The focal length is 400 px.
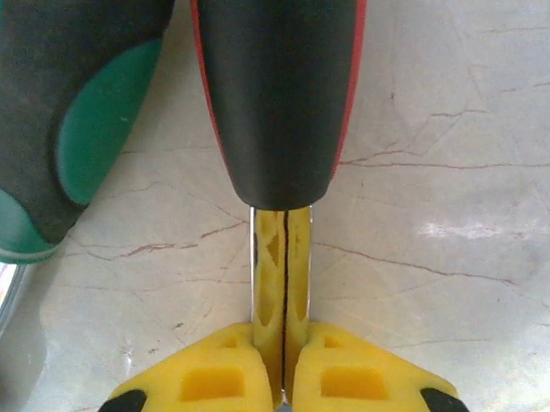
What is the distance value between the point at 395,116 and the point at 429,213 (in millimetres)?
21

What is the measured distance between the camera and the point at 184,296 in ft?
0.299

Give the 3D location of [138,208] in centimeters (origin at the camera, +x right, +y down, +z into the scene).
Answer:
(-2.8, 0.0, 8.2)

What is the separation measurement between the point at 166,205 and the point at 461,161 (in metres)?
0.058

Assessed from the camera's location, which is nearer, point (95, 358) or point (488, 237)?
point (488, 237)

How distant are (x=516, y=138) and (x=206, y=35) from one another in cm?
5.7

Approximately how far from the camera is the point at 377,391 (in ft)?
0.221

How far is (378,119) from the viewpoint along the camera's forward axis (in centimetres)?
7.0

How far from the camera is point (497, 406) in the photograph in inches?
3.97

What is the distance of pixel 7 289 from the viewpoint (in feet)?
0.275

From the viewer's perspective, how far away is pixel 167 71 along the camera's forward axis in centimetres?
6.9

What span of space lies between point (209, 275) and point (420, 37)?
0.063 metres

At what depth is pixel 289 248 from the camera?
0.070 meters

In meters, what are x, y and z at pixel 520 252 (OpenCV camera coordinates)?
(0.051, 0.010, 0.081)

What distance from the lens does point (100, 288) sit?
92 millimetres

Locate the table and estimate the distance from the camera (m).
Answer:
[466,105], 0.068 m

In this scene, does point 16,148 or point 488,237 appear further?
point 488,237
